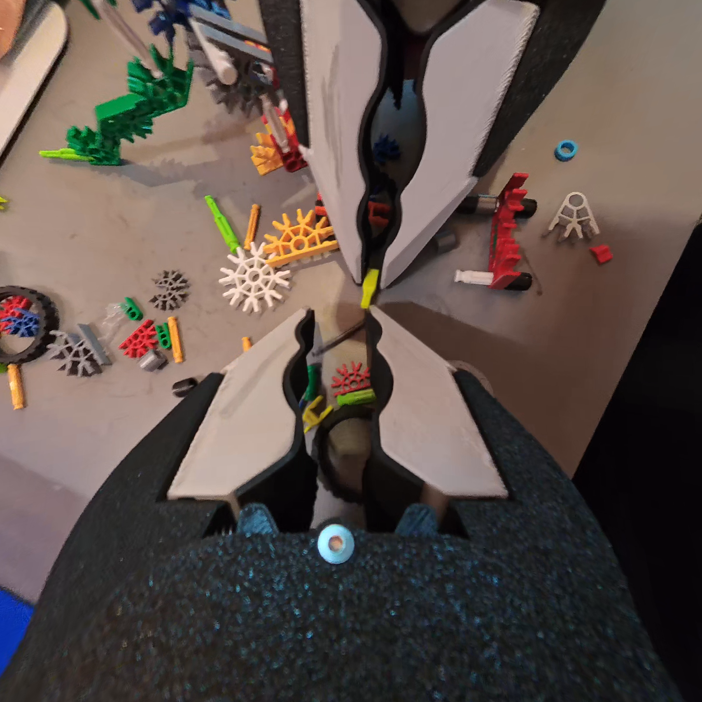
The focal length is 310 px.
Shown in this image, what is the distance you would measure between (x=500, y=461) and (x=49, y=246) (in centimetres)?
25.3

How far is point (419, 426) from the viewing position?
0.256 ft

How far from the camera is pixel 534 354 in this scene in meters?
0.15

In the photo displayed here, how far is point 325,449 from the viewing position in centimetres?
15.7

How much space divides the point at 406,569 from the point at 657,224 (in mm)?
201

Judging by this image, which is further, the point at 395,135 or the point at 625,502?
the point at 395,135

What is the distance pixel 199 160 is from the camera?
0.18 m

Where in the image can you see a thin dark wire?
(342, 336)

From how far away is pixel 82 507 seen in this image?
0.531ft

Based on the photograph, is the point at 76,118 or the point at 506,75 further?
the point at 76,118

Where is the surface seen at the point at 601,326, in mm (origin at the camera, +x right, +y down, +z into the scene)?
(119, -12, 154)

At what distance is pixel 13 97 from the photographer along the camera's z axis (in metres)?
0.19

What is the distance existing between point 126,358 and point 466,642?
191 millimetres

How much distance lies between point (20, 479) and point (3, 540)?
1.24 inches

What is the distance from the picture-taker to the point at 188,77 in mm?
131

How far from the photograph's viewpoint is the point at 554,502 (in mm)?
63

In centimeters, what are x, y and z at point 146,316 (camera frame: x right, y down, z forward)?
(-11.4, -2.0, 17.0)

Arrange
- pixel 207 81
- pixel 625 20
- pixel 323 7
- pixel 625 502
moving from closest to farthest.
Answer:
1. pixel 323 7
2. pixel 207 81
3. pixel 625 502
4. pixel 625 20
